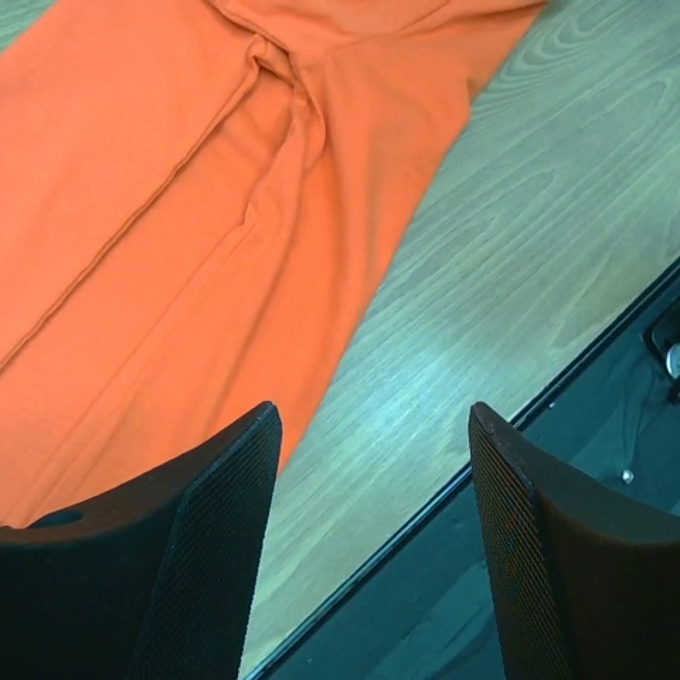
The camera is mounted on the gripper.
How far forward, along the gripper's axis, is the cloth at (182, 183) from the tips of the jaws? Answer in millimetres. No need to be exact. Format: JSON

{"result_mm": 182}

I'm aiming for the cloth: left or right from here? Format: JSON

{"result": "left"}

